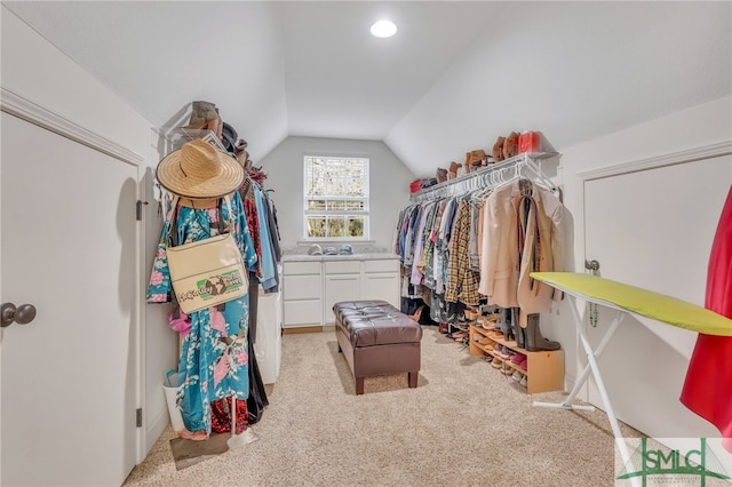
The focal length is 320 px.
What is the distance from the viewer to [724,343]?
52.6 inches

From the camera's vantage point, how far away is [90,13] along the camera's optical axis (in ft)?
3.62

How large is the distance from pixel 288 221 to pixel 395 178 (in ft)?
5.54

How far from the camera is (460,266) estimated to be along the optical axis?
2.80 m

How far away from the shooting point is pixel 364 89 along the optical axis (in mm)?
3023

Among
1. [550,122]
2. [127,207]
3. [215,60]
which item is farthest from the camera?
[550,122]

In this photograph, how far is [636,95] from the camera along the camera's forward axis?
1.73 m

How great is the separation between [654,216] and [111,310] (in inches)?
111

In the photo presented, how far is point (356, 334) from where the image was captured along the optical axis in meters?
2.32

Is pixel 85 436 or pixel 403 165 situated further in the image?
pixel 403 165

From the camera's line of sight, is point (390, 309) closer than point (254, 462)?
No

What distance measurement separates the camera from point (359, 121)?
3.88 m

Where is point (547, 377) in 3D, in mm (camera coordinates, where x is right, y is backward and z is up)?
(1329, -2344, -985)

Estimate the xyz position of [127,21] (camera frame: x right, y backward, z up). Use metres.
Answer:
(-0.91, -1.22, 0.85)

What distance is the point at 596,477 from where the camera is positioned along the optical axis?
1506 mm

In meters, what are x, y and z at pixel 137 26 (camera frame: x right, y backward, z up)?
(-0.91, -1.27, 0.86)

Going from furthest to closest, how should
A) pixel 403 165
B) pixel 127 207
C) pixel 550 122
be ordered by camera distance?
pixel 403 165 > pixel 550 122 > pixel 127 207

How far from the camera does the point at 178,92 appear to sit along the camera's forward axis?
1.77m

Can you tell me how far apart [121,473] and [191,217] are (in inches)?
49.1

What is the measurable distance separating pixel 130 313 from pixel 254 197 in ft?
3.34

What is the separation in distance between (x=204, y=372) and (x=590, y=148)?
2766mm

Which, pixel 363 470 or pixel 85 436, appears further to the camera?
pixel 363 470

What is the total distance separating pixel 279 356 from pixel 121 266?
1588mm
